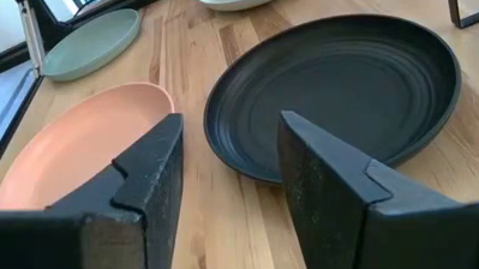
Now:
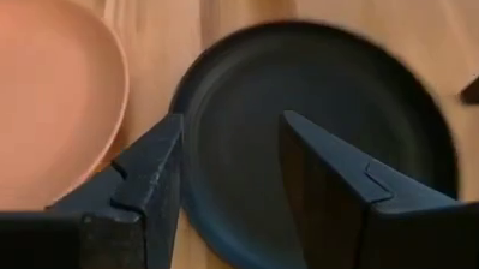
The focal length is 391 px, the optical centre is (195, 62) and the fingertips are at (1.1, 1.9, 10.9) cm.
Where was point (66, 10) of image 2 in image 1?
[128, 90]
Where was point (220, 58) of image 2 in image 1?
[238, 71]
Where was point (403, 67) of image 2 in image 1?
[395, 20]
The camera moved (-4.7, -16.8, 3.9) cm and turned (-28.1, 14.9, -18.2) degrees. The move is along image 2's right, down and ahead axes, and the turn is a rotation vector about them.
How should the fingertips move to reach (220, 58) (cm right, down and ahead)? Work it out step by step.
In image 1: (238, 71)
Lens distortion: small
Without the rotation = (238, 71) rotated by (28.1, -14.9, 18.2) degrees = (162, -136)
Parallax in y = -136 − 58 = -194 px
Pixels from centre = -136 − 62 = -198 px
Depth = (focal length × move down − pixels from centre × move ahead) / parallax = (391 × (-16.8) − (-198) × 3.9) / (-194) = (-6568.8 − (-772.2)) / (-194) = -5796.6 / (-194) = 29.9 cm
Right of the camera = (x − centre x) × depth / focal length = (220 − 195) × 29.9 / 391 = 1.9 cm
Down from the camera = (y − centre y) × depth / focal length = (58 − 62) × 29.9 / 391 = -0.3 cm
From the fingertips = (right, down, depth) − fingertips = (1.9, -0.3, 29.9) − (1.1, 1.9, 10.9) = (0.8, -2.2, 19.0) cm
Would the fingertips close on that exact spot? no
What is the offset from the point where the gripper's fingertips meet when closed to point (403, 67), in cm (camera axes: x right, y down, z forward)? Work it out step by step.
In image 1: (395, 20)
Lens distortion: small
Without the rotation = (395, 20) rotated by (28.1, -14.9, 18.2) degrees = (333, -127)
Parallax in y = -127 − 67 = -194 px
Pixels from centre = -127 − 62 = -189 px
Depth = (focal length × move down − pixels from centre × move ahead) / parallax = (391 × (-16.8) − (-189) × 3.9) / (-194) = (-6568.8 − (-737.1)) / (-194) = -5831.7 / (-194) = 30.1 cm
Right of the camera ≈ 16.2 cm
Down from the camera ≈ 0.4 cm
From the fingertips = (right, down, depth) − fingertips = (16.2, 0.4, 30.1) − (1.1, 1.9, 10.9) = (15.1, -1.5, 19.2) cm
Would the fingertips close on that exact spot? no
